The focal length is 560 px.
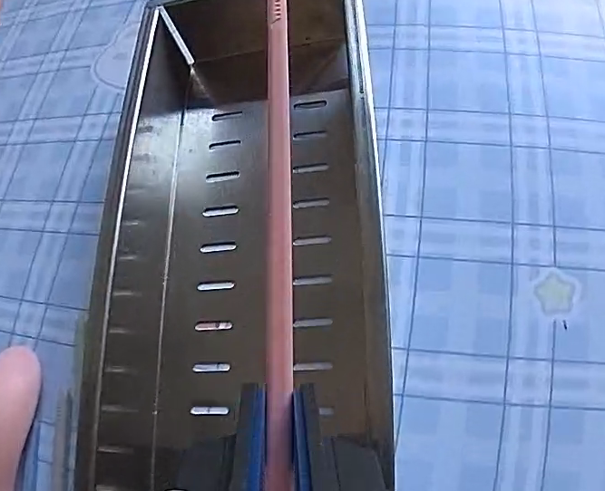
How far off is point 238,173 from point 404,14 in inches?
4.42

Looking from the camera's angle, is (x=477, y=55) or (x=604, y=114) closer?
(x=604, y=114)

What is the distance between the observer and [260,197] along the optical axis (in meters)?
0.222

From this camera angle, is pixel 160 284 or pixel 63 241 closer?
pixel 160 284

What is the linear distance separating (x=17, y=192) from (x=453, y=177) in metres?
0.208

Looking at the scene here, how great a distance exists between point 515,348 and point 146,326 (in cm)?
13.1

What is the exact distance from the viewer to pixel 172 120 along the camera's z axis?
0.762 ft

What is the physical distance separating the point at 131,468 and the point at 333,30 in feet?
0.657

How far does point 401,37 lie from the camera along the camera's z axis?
24.3cm

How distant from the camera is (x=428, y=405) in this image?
0.583ft

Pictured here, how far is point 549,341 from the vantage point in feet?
0.581

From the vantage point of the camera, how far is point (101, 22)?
0.970ft

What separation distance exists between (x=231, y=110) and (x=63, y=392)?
142 mm

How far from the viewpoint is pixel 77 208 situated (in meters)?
0.242

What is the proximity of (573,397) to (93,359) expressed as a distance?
0.522 feet

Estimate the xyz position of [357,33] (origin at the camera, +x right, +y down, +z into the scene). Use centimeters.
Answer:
(2.1, -7.9, 19.6)

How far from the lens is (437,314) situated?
189 millimetres

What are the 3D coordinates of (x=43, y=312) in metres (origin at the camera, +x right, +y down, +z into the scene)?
(-0.113, 0.029, 0.224)

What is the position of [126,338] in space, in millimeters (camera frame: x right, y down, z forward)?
(-60, 32, 182)

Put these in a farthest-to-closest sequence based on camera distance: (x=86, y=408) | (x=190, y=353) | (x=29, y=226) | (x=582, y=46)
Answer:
(x=29, y=226), (x=582, y=46), (x=190, y=353), (x=86, y=408)

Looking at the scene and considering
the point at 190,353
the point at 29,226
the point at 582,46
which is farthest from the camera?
the point at 29,226

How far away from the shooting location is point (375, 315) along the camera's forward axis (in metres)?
0.153

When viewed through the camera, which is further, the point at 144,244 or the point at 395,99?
the point at 395,99
